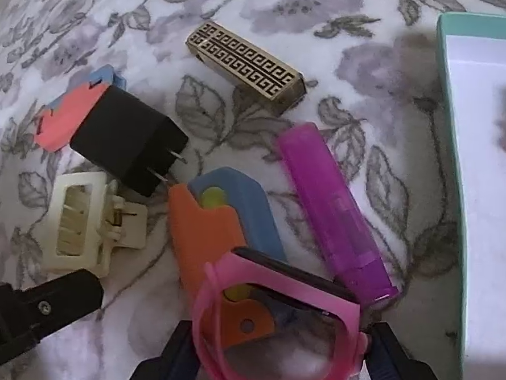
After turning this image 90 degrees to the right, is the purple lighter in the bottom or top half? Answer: Bottom
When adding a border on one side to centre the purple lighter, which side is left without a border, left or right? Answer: Left
